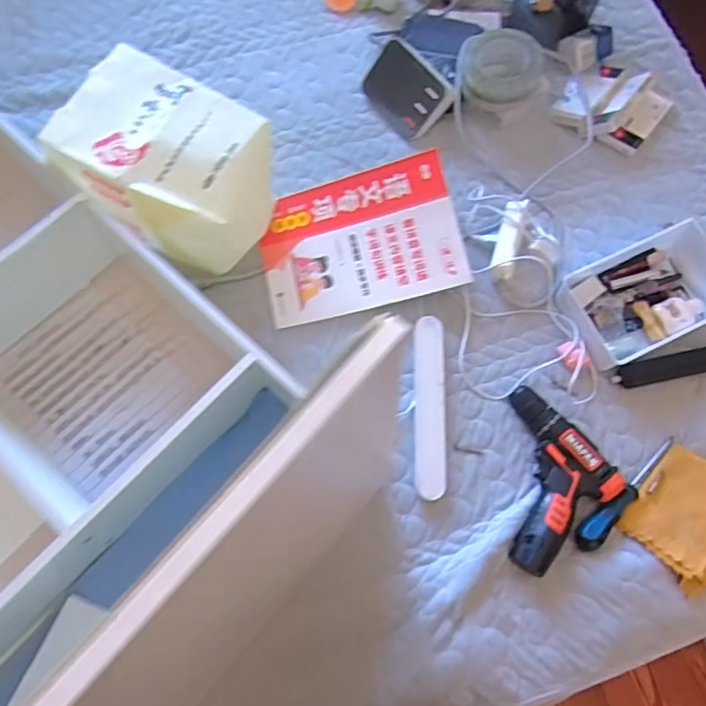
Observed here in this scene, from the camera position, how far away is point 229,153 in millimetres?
724

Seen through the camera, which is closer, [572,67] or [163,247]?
[163,247]

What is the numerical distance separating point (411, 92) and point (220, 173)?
36.9cm

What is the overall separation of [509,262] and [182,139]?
47.2 cm

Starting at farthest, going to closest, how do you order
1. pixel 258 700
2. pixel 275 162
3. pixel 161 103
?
1. pixel 275 162
2. pixel 161 103
3. pixel 258 700

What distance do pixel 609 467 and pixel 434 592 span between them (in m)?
0.276

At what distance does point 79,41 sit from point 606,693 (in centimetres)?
150.0

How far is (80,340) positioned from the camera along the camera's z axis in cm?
80.3

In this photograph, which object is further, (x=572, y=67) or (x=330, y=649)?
(x=572, y=67)

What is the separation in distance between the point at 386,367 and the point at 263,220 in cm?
27.8

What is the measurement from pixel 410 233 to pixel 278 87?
360 mm

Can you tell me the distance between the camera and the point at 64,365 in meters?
0.784

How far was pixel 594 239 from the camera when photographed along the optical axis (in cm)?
86.8

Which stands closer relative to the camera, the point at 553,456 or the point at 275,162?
the point at 553,456

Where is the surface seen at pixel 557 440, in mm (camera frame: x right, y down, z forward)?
(269, 115, 745)

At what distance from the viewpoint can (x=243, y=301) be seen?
0.849 m

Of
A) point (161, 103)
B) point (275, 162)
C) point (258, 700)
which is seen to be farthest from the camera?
point (275, 162)

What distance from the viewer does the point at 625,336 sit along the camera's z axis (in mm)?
800

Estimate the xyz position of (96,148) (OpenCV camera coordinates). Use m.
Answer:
(-0.321, -0.255, 0.707)

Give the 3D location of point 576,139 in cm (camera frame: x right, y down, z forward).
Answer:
(36.6, -35.0, 92.6)

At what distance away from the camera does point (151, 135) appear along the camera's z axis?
0.723 meters

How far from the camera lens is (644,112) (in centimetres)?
91.5

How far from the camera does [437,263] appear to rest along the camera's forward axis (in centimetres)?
81.8
